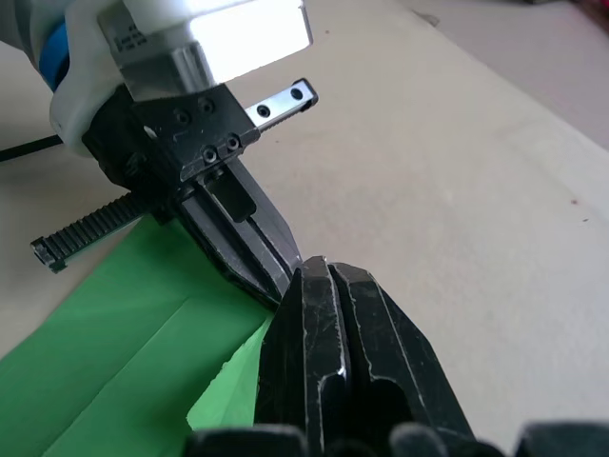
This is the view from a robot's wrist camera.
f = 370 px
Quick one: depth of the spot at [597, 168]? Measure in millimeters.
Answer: 226
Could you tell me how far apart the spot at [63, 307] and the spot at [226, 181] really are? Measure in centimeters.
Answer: 8.4
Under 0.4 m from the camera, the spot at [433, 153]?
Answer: Yep
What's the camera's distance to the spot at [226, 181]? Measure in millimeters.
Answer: 148
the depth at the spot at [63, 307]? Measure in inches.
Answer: 5.9
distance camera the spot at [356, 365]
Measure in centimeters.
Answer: 6.1
